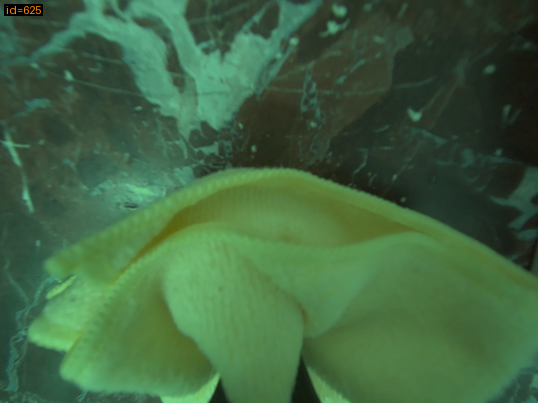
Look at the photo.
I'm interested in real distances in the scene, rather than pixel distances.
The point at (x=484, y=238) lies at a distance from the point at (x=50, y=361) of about 8 inches.
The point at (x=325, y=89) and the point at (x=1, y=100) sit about 4 inches from each other.
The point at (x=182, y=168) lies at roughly 3 inches from the camera.
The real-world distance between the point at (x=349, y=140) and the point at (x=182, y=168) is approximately 2 inches.
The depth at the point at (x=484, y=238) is 3 inches.
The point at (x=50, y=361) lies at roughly 5 inches from the camera.
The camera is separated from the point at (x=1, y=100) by 3 inches.
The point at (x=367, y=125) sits 3 inches from the camera.
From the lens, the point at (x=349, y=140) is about 3 inches away.
